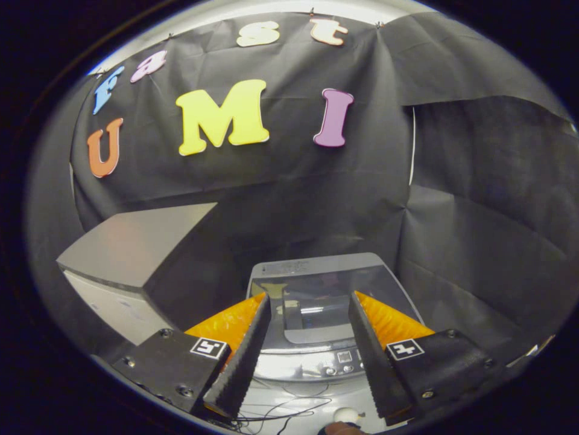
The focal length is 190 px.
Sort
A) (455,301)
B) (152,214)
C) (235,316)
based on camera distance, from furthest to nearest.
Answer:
1. (455,301)
2. (152,214)
3. (235,316)

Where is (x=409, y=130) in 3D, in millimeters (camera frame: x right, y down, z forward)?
(486, -427, 616)

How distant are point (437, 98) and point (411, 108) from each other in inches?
7.13

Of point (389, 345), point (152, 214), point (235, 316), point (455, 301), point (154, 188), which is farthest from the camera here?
point (154, 188)

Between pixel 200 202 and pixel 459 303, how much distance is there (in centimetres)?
116.1

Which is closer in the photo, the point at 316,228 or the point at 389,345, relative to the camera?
the point at 389,345

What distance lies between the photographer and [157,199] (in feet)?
2.39

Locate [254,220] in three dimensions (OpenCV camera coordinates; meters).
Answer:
(-0.153, 0.016, 0.847)

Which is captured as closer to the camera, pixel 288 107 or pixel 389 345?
pixel 389 345

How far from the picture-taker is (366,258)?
42.7 centimetres

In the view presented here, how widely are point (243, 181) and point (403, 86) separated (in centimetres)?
82.0

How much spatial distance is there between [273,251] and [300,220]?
226 mm

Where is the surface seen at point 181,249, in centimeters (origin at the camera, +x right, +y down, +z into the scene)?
(-16.1, 5.3, 25.1)

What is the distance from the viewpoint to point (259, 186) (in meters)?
0.77

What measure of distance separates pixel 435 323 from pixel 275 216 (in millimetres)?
927

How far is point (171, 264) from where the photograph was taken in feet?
0.71

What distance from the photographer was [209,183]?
73.2 cm

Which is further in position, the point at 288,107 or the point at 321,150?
the point at 321,150

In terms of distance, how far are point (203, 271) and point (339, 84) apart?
851 millimetres

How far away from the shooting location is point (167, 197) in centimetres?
73.3

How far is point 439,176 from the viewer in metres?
0.56

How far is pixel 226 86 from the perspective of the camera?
1.729 feet

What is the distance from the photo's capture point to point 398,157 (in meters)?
0.68
